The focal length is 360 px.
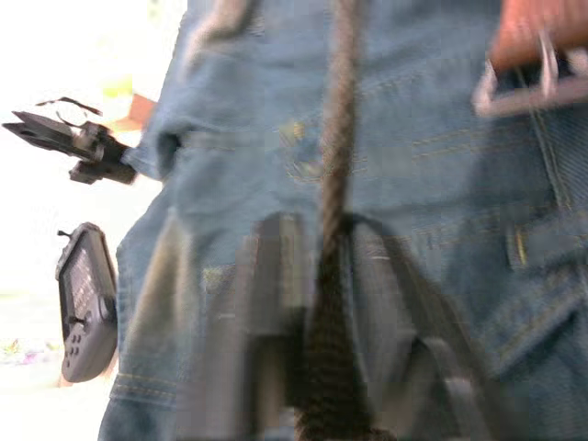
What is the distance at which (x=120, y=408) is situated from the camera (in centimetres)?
26.4

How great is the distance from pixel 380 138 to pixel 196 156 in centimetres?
19.3

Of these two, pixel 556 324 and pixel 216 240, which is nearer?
pixel 556 324

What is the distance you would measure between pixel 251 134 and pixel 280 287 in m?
0.218

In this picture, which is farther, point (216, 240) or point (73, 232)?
point (73, 232)

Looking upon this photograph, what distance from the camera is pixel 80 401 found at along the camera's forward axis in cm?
42.1

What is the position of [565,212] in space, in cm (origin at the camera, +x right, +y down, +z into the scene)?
(8.6, -0.3, 11.2)

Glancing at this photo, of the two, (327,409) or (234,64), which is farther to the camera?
(234,64)

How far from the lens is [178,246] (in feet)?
1.003

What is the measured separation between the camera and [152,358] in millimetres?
280

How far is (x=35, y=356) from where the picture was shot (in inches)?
17.30

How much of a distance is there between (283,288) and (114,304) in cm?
39.9

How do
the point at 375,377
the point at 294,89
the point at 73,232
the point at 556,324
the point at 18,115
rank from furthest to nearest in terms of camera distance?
1. the point at 73,232
2. the point at 18,115
3. the point at 294,89
4. the point at 556,324
5. the point at 375,377

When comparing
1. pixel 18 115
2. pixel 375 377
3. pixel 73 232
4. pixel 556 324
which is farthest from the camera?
pixel 73 232

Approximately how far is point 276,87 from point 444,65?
13.1 cm

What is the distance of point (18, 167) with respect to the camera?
1.697 feet

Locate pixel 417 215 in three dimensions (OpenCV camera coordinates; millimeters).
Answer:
(51, -2, 148)

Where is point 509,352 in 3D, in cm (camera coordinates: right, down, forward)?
(7.0, 4.3, 11.6)

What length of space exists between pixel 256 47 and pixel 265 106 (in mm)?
66

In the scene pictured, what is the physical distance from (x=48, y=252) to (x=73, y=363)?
0.222 meters

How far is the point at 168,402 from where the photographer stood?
0.831ft

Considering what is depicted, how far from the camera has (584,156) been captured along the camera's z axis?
0.361 feet

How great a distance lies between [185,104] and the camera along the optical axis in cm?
33.1
